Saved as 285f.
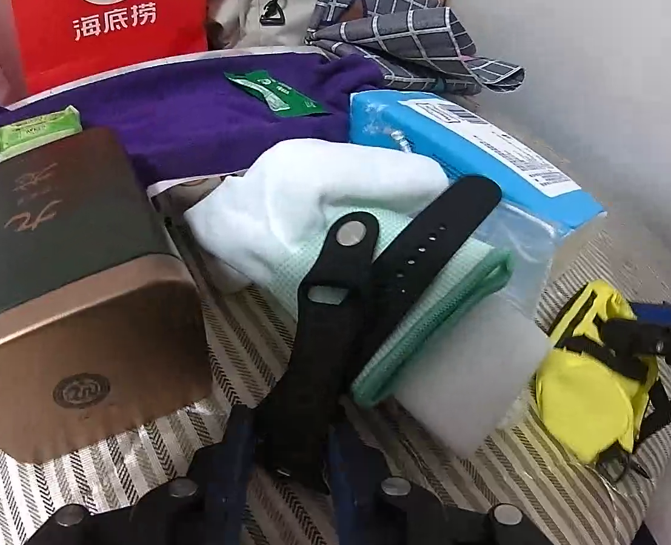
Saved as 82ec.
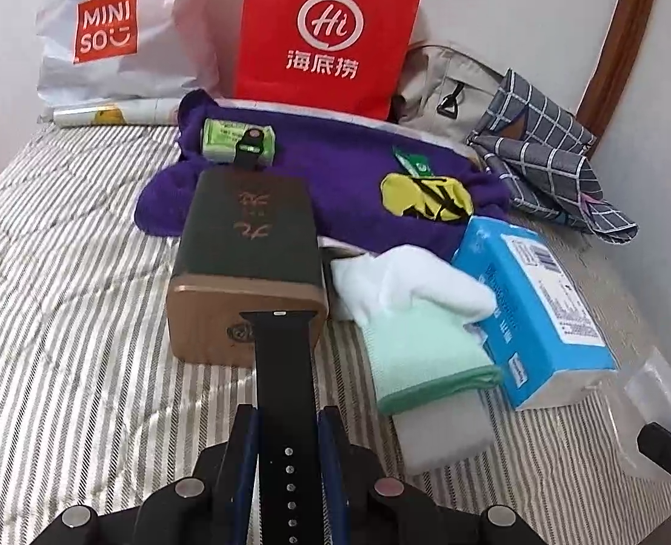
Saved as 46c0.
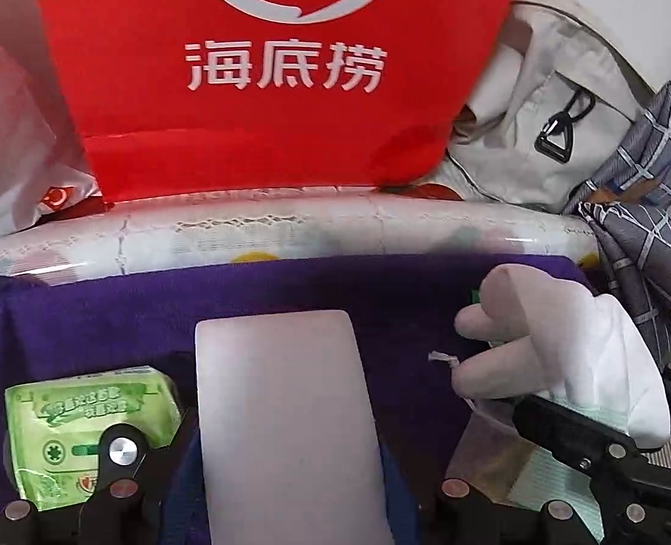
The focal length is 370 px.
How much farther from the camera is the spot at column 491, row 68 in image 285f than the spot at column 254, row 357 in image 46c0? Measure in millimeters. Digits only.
347

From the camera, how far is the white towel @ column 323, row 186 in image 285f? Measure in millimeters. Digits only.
131

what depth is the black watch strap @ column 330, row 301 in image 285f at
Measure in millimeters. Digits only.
115

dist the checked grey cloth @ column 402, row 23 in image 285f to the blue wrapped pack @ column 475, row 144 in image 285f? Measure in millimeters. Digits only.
256

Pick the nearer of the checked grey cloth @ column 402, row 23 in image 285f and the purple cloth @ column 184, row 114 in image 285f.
purple cloth

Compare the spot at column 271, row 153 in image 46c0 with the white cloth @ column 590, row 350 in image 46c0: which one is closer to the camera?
white cloth @ column 590, row 350 in image 46c0

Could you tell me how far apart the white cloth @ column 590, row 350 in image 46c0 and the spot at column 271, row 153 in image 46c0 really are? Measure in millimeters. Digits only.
183

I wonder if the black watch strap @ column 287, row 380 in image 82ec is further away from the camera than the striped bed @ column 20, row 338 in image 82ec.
no

